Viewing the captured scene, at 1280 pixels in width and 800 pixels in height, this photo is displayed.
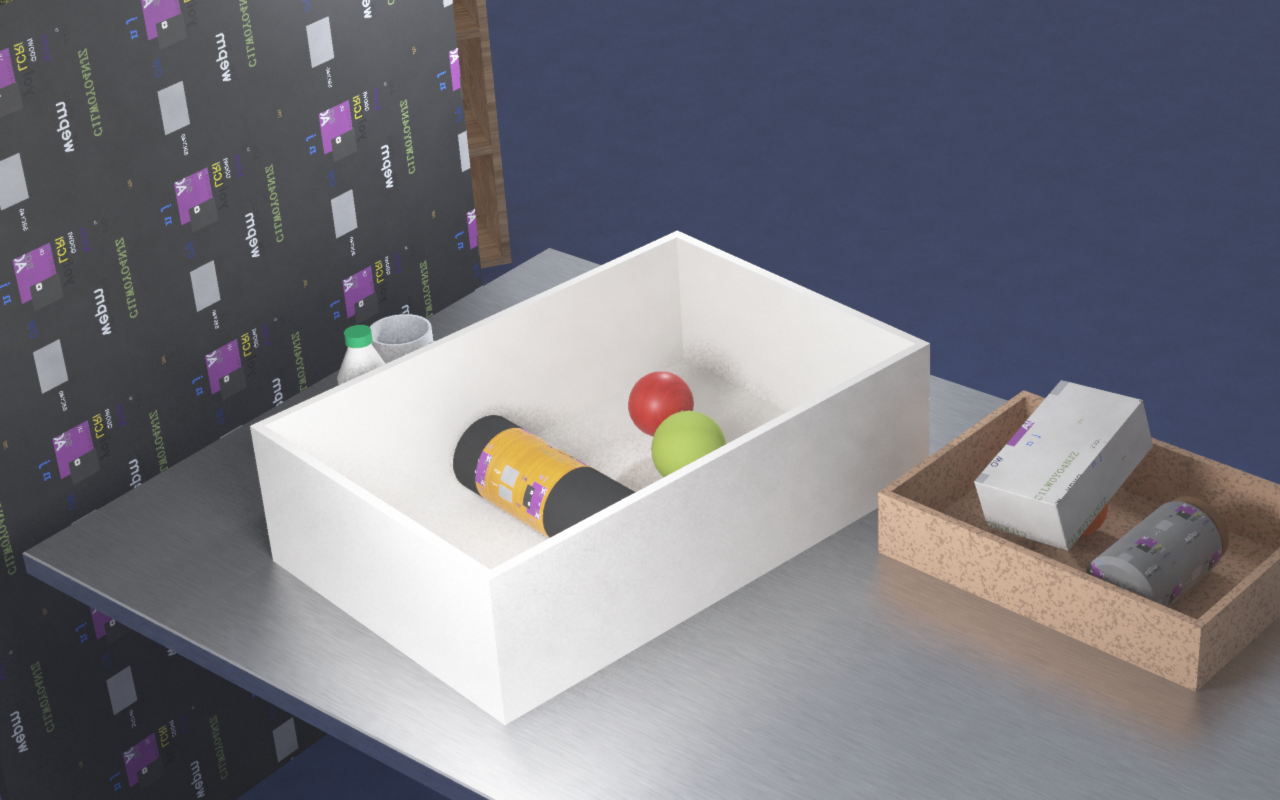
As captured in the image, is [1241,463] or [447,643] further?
[1241,463]

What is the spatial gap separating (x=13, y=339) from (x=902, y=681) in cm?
109.1

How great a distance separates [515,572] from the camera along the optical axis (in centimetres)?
215.5

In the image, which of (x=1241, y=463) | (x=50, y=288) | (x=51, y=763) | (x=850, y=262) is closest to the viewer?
(x=50, y=288)

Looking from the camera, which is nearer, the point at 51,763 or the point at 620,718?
the point at 620,718

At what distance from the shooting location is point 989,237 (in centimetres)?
443.6

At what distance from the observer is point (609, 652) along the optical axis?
2.287m

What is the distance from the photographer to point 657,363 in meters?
2.770

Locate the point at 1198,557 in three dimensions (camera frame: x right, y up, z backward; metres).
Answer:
(0.553, -0.156, -2.290)

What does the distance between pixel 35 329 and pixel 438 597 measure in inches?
27.64

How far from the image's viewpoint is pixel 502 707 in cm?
221.1

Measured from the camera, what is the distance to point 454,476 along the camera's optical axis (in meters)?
2.605

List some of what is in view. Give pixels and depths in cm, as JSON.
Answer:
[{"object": "bottle", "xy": [531, 476], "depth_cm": 244.9}, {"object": "jar", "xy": [1165, 551], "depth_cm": 226.7}]

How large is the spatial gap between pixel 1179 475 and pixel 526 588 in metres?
0.730

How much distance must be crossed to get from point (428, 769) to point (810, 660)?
1.284 ft

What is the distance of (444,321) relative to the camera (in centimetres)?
292.8

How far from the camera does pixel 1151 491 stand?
247.2cm

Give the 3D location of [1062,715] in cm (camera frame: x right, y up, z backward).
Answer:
(39.9, -29.8, -218.2)
